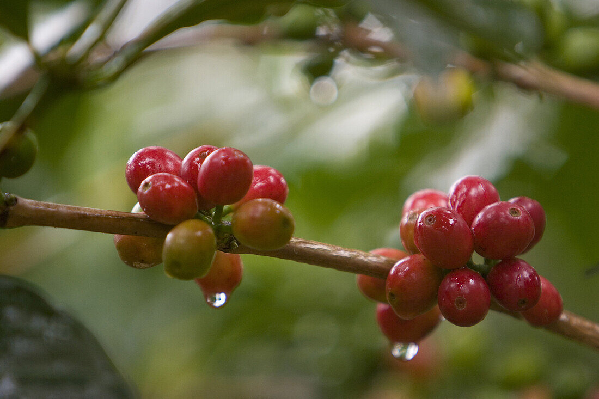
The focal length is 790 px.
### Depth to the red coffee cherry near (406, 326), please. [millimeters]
217 millimetres

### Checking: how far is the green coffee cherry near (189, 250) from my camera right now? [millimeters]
173 millimetres

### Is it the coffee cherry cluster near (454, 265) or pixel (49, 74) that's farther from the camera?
pixel (49, 74)

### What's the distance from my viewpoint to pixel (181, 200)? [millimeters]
180 millimetres

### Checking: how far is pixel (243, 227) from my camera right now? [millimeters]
179 millimetres

